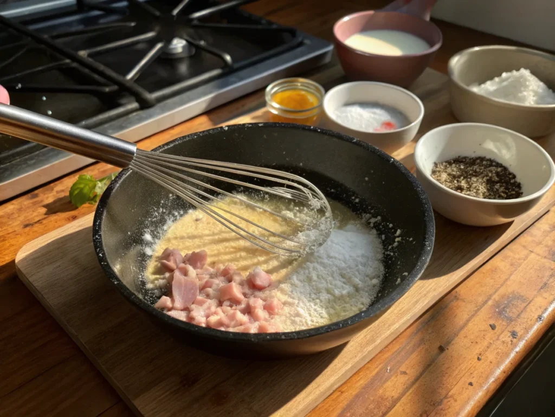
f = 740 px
Tell me the distance from the camera to the small glass jar near [295, 101].
(A) 0.389 metres
(B) 0.754 metres
(C) 1.462 metres
B
I'd like to know how much farther pixel [381, 24] is than pixel [177, 147] from where the camera is.
(A) 0.066 metres
(B) 0.121 metres
(C) 0.222 metres
(D) 0.409 metres
C
Tell me which of pixel [134, 111] and pixel [37, 250] is more distant from the lens.
(A) pixel [134, 111]
(B) pixel [37, 250]
A
What's the depth of the small white bowl near [380, 97] in this frame?
(A) 0.752 metres
(B) 0.403 metres
A
I want to know how far the pink ceramic bowl near [385, 63] is from the camera.
(A) 0.360 metres
(B) 1.623 metres
(C) 3.443 metres
(D) 0.765 metres
D
Work out how far the small white bowl near [380, 97] is from the small glass jar near [295, 101].
(A) 0.086 metres
(B) 0.049 metres
A
